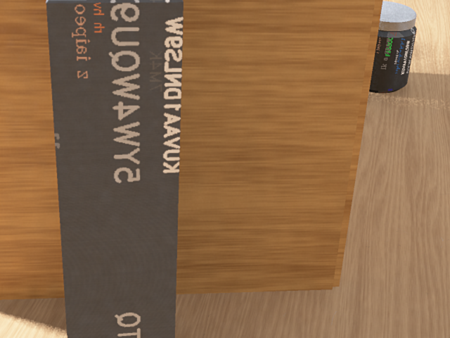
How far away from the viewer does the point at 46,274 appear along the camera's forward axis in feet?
2.067

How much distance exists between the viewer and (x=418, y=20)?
1.245 metres

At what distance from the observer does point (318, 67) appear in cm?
56.6

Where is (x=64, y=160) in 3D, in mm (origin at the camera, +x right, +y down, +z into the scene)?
(-67, -3, 342)

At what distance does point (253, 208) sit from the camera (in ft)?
2.033

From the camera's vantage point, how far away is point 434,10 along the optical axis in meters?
1.288

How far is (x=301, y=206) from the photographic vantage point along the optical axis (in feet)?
2.047

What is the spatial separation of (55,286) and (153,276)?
27.8 cm

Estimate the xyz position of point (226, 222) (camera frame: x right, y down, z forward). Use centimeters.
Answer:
(0.1, 4.1, 62.4)

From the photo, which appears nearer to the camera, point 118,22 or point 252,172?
point 118,22

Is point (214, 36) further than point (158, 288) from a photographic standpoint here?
Yes

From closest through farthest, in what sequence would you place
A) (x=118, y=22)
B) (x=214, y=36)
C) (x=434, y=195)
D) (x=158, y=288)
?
(x=118, y=22) < (x=158, y=288) < (x=214, y=36) < (x=434, y=195)

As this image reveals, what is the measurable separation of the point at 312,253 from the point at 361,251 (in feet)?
0.281

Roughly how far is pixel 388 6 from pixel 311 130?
46.3 centimetres

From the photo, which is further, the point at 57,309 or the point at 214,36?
the point at 57,309

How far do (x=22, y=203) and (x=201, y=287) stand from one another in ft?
0.516

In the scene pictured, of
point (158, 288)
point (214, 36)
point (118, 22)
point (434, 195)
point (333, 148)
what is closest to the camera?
point (118, 22)

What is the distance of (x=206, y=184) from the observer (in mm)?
605

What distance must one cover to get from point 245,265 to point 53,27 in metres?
0.369

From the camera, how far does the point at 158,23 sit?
31.8 cm

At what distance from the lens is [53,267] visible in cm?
62.7

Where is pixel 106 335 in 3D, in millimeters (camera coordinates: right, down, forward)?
(-57, 80, 394)

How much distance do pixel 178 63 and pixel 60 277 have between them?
34.8cm
